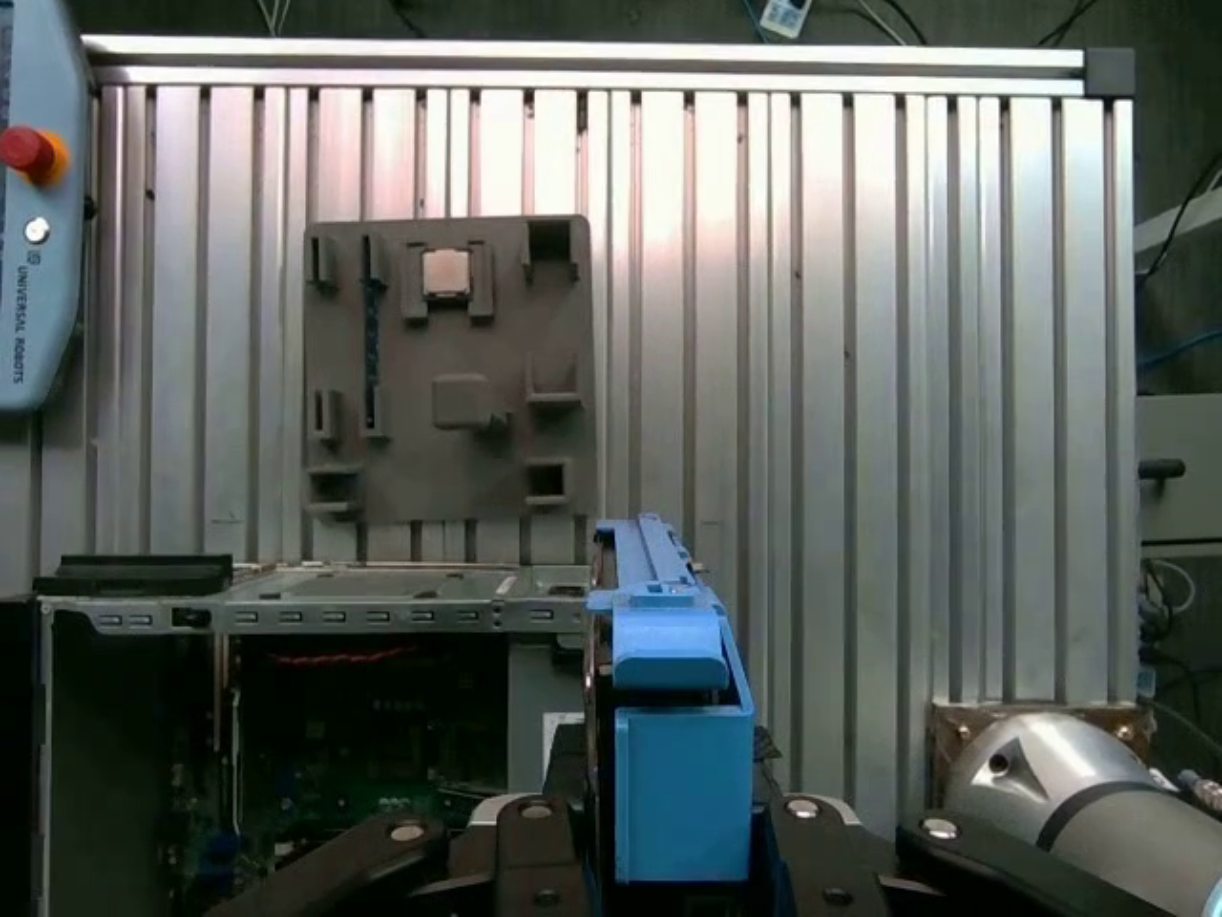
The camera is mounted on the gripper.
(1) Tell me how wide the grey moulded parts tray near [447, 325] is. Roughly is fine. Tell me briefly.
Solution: Close to 21 cm.
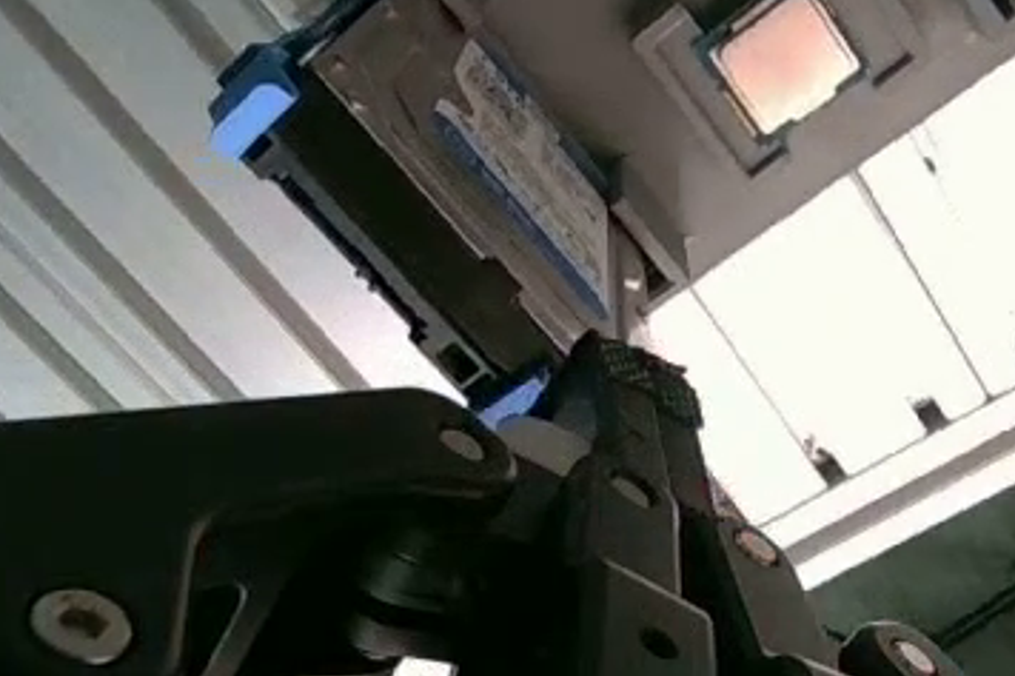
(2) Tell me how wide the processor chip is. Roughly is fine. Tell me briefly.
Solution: Close to 3 cm.
